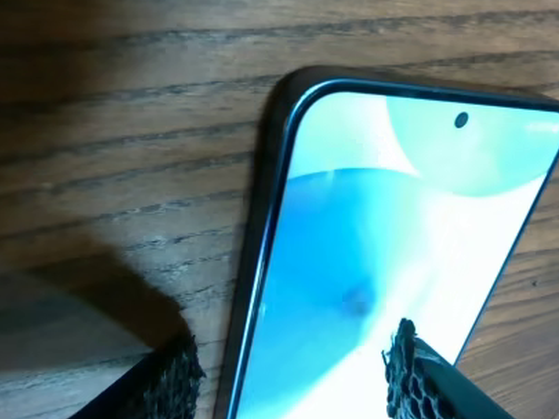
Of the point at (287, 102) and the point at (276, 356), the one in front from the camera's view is the point at (287, 102).
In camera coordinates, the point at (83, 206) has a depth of 3 inches.
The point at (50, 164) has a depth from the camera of 3 inches.
